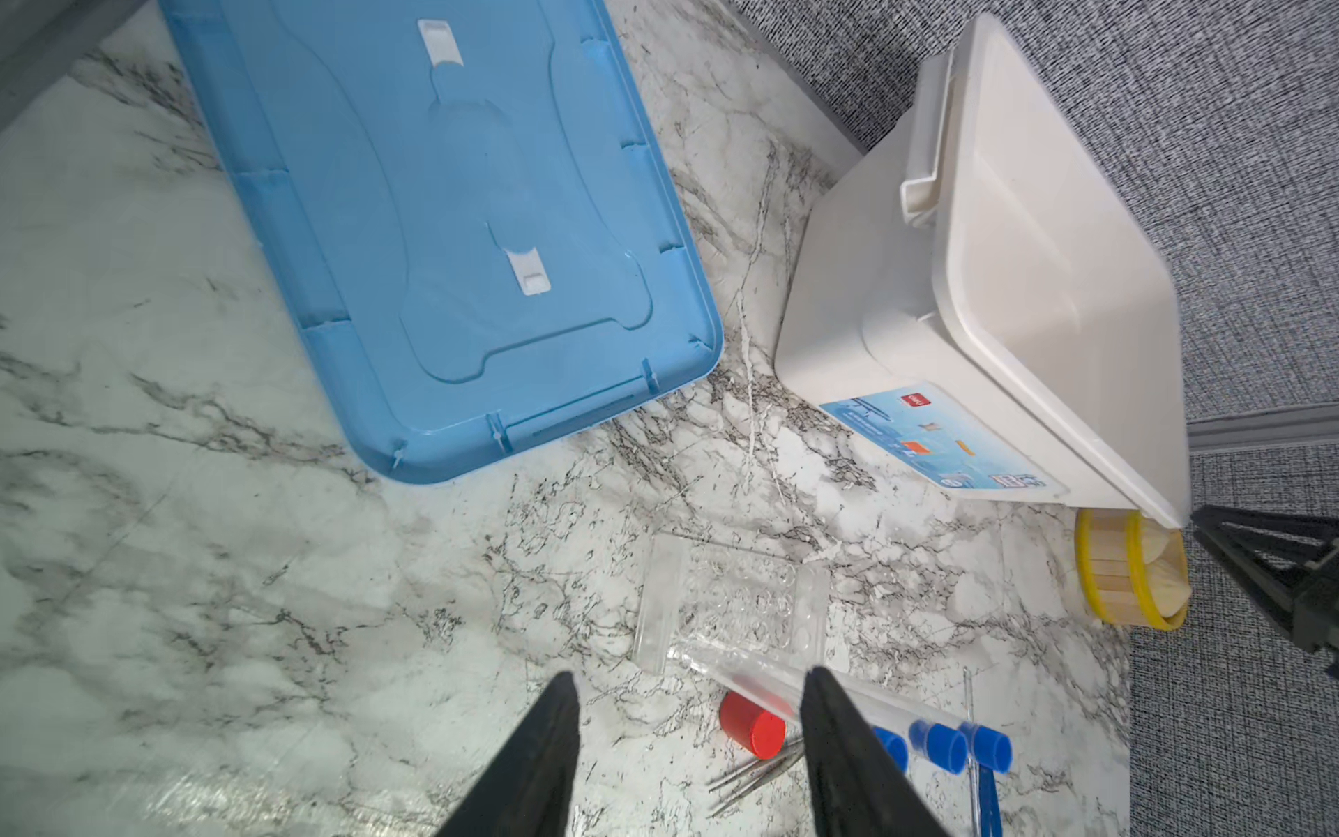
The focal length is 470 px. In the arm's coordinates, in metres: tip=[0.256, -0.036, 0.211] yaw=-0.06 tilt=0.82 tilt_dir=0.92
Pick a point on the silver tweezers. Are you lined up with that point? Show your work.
Silver tweezers: pixel (792, 754)
Spot straight below the gripper: (684, 700)
Error right in the picture: about 0.000 m
Error up in the picture: about 0.001 m
Picture right, in the arm's axes = (cos(yaw), sin(yaw)) = (cos(-0.06), sin(-0.06)) = (0.998, -0.060)
Picture up, in the arm's axes = (-sin(yaw), cos(yaw)) = (0.060, 0.998)
Move = error right * picture right + error up * picture up = 0.000 * (0.998, -0.060) + 0.001 * (0.060, 0.998) = (0.000, 0.001) m
New position = tip + move = (0.256, -0.036) + (0.000, 0.001) = (0.256, -0.035) m
Distance to move = sqrt(0.000^2 + 0.001^2) = 0.001 m
Lined up (within 0.02 m)? 0.001 < 0.02, so yes
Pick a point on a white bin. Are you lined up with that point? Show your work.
White bin: pixel (955, 201)
Spot straight below the gripper: (684, 700)
Error right in the picture: about 0.176 m
Error up in the picture: about 0.183 m
Picture right, in the arm's axes = (cos(yaw), sin(yaw)) = (cos(-0.06), sin(-0.06)) = (0.998, -0.060)
Picture up, in the arm's axes = (-sin(yaw), cos(yaw)) = (0.060, 0.998)
Move = error right * picture right + error up * picture up = 0.176 * (0.998, -0.060) + 0.183 * (0.060, 0.998) = (0.187, 0.172) m
New position = tip + move = (0.256, -0.036) + (0.187, 0.172) = (0.443, 0.136) m
Distance to move = sqrt(0.187^2 + 0.172^2) = 0.254 m
Lined up (within 0.02 m)? 0.254 >= 0.02, so no
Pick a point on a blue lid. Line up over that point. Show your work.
Blue lid: pixel (439, 152)
Spot straight below the gripper: (684, 700)
Error right in the picture: about -0.050 m
Error up in the picture: about 0.236 m
Picture right, in the arm's axes = (cos(yaw), sin(yaw)) = (cos(-0.06), sin(-0.06)) = (0.998, -0.060)
Picture up, in the arm's axes = (-sin(yaw), cos(yaw)) = (0.060, 0.998)
Move = error right * picture right + error up * picture up = -0.050 * (0.998, -0.060) + 0.236 * (0.060, 0.998) = (-0.036, 0.239) m
New position = tip + move = (0.256, -0.036) + (-0.036, 0.239) = (0.220, 0.203) m
Distance to move = sqrt((-0.036)^2 + 0.239^2) = 0.242 m
Lined up before moving (within 0.02 m)? 0.242 >= 0.02, so no
